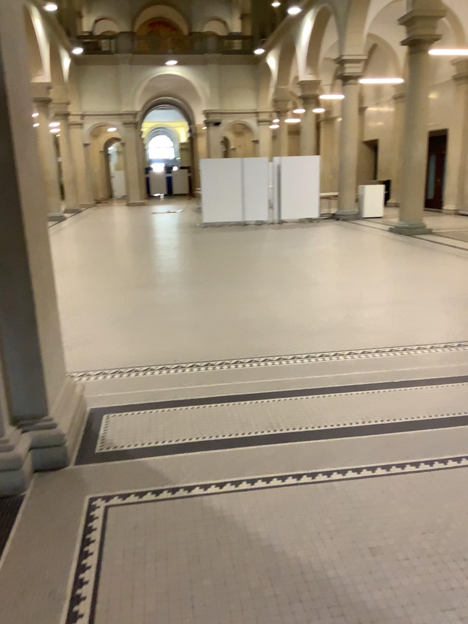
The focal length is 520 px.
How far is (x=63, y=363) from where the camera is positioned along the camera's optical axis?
3871mm

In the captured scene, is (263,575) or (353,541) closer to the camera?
(263,575)

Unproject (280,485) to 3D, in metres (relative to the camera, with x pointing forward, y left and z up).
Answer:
(2.61, -0.24, -0.91)

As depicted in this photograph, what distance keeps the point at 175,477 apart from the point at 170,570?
2.15 feet

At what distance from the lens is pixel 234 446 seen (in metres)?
2.98

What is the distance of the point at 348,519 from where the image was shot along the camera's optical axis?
2334 mm

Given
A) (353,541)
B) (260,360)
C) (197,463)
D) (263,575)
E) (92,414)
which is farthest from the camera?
(260,360)

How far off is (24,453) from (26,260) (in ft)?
3.23

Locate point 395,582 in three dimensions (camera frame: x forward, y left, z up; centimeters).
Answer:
(196, -62, -106)

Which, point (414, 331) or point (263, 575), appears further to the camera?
point (414, 331)

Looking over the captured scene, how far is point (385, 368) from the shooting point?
13.4 feet

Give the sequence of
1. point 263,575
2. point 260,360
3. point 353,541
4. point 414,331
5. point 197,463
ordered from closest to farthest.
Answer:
point 263,575 < point 353,541 < point 197,463 < point 260,360 < point 414,331

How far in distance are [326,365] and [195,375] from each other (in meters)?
1.07

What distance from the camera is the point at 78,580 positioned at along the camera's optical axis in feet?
6.61

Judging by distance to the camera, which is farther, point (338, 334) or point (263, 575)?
point (338, 334)

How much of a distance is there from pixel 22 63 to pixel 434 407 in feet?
10.3

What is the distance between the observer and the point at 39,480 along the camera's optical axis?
2719 millimetres

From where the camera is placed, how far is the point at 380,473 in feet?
8.82

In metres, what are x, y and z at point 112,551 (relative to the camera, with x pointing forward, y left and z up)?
(2.17, 0.51, -1.03)

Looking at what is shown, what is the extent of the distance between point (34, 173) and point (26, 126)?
0.77 ft

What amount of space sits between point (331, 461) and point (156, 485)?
3.11 ft

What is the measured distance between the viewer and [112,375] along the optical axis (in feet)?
13.3

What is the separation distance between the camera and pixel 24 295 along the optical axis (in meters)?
2.71
